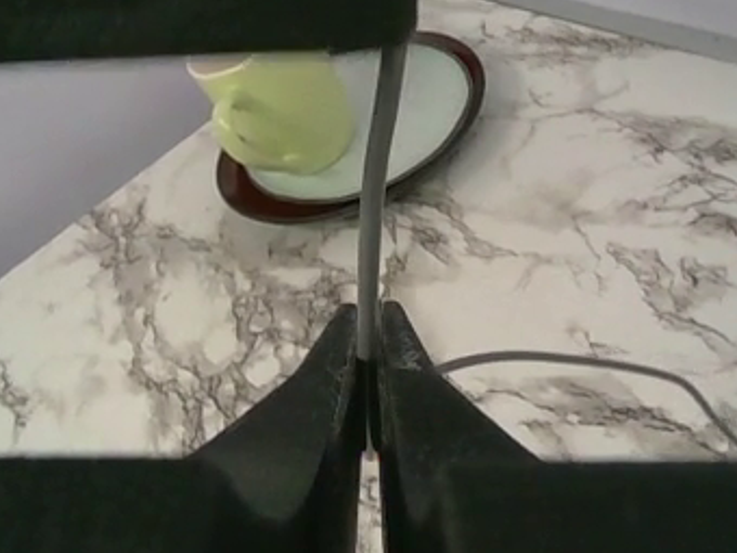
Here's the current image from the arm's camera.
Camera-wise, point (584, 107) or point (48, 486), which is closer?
That's point (48, 486).
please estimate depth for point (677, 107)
51.1 centimetres or so.
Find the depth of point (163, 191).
Approximately 68.3 centimetres.
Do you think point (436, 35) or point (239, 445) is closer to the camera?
Point (239, 445) is closest.
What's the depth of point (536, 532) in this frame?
About 3.2 centimetres.
